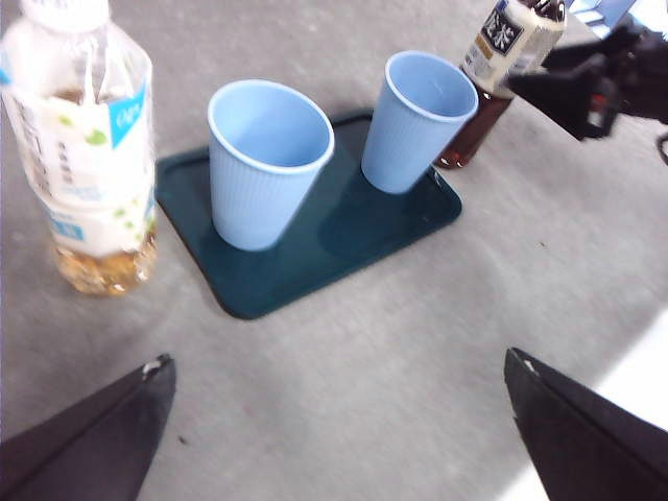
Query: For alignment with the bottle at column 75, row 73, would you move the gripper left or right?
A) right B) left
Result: B
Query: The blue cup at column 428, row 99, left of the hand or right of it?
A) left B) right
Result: B
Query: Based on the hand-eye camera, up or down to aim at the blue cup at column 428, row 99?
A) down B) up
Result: B
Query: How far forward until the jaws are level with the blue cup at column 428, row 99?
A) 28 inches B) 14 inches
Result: B
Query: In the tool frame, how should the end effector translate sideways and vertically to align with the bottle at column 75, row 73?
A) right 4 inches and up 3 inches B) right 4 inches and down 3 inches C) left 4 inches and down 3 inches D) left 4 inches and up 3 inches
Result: D
